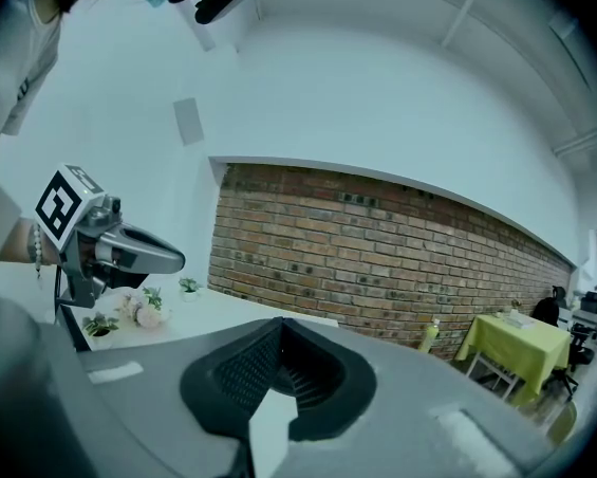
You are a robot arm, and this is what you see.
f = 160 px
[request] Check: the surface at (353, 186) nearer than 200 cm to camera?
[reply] yes
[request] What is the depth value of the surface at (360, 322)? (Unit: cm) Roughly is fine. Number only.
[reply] 79
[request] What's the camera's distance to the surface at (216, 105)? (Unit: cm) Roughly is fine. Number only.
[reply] 63
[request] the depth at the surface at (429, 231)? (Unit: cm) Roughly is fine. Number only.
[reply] 76
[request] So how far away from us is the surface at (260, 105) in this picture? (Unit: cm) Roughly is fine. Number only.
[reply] 68
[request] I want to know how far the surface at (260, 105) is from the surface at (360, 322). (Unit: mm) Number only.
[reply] 1263
